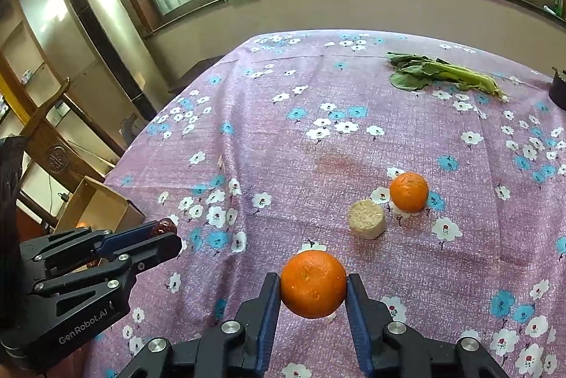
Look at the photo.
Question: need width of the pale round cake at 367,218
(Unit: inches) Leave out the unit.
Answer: 1.2

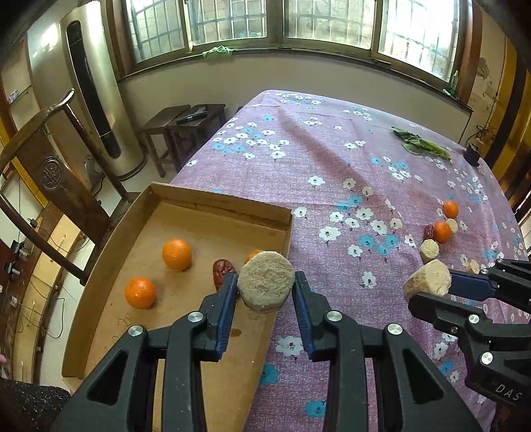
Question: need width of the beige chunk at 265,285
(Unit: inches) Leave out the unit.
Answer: 1.2

